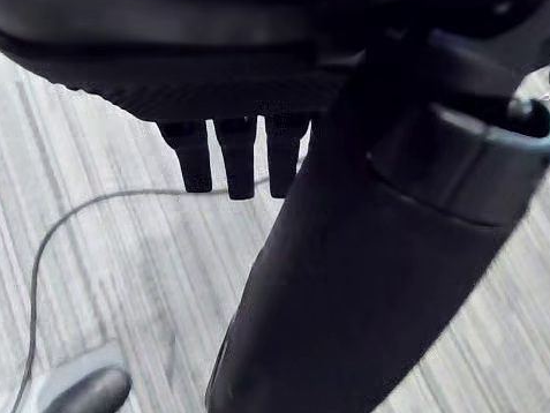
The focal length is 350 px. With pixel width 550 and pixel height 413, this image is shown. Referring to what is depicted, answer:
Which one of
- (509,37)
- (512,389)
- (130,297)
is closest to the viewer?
(509,37)

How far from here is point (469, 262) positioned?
52 mm

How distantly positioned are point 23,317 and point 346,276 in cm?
68.6

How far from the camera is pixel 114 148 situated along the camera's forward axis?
68.1 centimetres

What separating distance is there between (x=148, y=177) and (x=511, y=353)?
0.907m

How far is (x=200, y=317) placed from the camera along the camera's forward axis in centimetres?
63.6

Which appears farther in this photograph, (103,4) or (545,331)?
(545,331)

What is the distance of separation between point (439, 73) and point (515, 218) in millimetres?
23

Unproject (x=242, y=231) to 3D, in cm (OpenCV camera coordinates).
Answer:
(-6.4, 5.0, 69.8)

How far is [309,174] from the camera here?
0.057 meters

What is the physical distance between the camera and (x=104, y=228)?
0.634 m

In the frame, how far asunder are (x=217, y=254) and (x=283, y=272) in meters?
0.629

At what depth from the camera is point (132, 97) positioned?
0.070m

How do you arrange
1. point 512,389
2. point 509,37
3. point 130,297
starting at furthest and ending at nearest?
point 512,389 → point 130,297 → point 509,37

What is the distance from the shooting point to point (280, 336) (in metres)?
0.067

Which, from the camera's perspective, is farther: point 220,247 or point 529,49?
point 220,247

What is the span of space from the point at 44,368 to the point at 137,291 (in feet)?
0.578

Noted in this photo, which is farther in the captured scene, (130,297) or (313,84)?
(130,297)

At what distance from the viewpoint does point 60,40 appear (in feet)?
0.169

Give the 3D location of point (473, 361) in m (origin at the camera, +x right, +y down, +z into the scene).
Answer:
(0.445, 0.348, 0.794)

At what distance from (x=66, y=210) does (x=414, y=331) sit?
694 mm

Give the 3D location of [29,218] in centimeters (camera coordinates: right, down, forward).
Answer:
(-43.1, 2.1, 61.4)

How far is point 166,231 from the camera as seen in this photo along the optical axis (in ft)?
2.169
